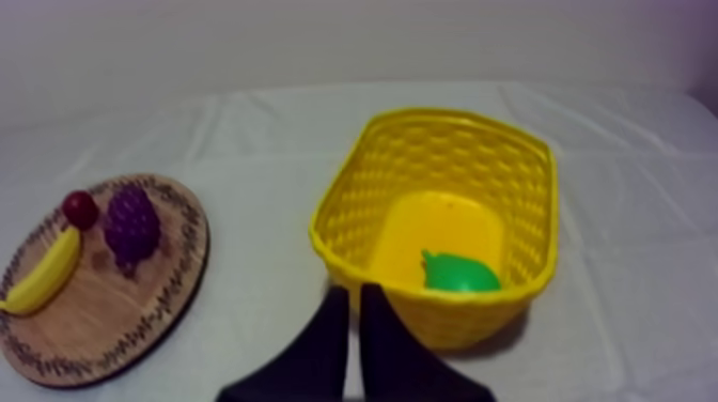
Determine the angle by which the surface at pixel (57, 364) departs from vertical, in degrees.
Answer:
80
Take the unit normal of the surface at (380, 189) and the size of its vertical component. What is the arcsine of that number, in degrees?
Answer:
14
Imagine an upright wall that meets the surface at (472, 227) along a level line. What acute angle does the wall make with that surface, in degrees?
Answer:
89
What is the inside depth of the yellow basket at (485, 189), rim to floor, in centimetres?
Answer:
10.6
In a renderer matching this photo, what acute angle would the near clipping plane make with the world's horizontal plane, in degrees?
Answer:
46
